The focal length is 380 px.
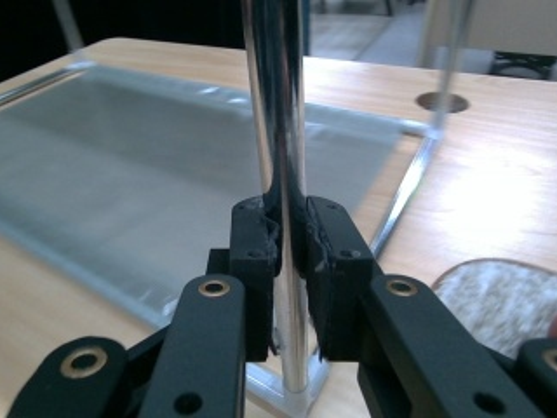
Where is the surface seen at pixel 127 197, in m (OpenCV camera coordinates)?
(-0.119, -0.009, 0.292)

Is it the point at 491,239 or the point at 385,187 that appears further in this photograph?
the point at 385,187

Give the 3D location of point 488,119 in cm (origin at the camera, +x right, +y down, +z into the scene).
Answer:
(19.2, -8.2, 35.8)

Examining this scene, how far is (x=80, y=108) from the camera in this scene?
1.390 ft

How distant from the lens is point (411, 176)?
297 millimetres

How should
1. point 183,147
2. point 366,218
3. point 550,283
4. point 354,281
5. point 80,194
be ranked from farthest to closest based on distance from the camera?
1. point 183,147
2. point 80,194
3. point 366,218
4. point 550,283
5. point 354,281

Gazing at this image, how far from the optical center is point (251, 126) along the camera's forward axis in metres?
0.37

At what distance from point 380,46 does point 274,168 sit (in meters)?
2.64

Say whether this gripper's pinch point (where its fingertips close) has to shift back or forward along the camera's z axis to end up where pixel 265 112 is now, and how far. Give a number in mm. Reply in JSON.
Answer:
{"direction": "back", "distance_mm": 37}

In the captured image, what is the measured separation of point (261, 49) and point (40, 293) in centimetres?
22.5

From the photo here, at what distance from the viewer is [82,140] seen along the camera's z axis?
36.6cm

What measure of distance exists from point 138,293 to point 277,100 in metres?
0.18

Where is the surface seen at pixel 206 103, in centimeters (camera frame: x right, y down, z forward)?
(-8.0, -11.7, 41.6)

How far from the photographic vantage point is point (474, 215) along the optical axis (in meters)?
0.26

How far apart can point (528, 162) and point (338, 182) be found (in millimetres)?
148

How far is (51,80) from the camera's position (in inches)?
19.49

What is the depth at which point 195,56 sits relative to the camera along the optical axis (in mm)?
536

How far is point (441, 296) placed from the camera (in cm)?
21.1

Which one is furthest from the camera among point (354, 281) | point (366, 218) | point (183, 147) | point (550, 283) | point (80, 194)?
point (183, 147)

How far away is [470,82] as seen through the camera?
16.58 inches

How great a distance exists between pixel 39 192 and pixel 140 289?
0.510 ft

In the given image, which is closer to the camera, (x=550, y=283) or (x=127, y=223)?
(x=550, y=283)

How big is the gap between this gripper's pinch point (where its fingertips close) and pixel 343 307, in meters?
0.04

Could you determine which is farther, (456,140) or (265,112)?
(456,140)

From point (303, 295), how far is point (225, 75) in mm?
430

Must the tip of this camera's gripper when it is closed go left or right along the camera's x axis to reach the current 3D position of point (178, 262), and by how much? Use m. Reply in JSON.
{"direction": "left", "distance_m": 0.066}

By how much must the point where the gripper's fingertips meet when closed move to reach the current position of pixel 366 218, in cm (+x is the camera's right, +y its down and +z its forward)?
(5.8, 0.0, 15.0)
